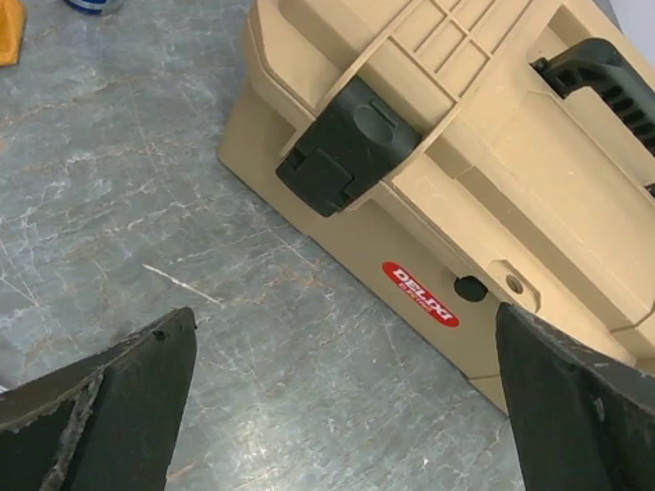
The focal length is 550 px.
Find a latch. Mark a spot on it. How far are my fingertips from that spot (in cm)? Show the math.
Where the fingertips would meet: pixel (344, 319), depth: about 14.9 cm
Latch: pixel (346, 156), depth: about 31.4 cm
Forward = object depth - fingertip depth = 31.4 - 14.9 = 16.5 cm
Right of the fingertips: about -0.1 cm
Down from the fingertips: about -7.2 cm
Distance = sqrt(forward^2 + right^2 + down^2) = sqrt(16.5^2 + (-0.1)^2 + (-7.2)^2) = 18.0 cm
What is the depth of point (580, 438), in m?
0.094
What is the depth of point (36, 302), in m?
0.371
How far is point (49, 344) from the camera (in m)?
0.367
